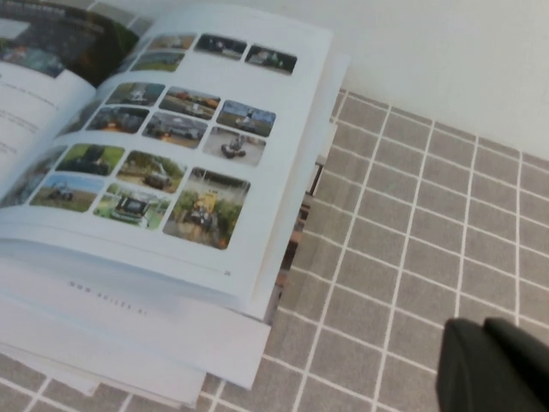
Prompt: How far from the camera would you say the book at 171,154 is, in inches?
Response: The camera is 13.9in from the book at 171,154.

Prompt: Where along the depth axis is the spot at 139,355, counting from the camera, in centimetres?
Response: Approximately 32.9cm.

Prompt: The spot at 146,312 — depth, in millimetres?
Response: Looks like 345mm.

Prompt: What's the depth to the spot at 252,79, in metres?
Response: Around 0.420m.

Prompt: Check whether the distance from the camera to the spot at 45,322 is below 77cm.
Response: Yes.

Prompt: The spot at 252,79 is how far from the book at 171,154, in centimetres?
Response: About 10.9cm apart.

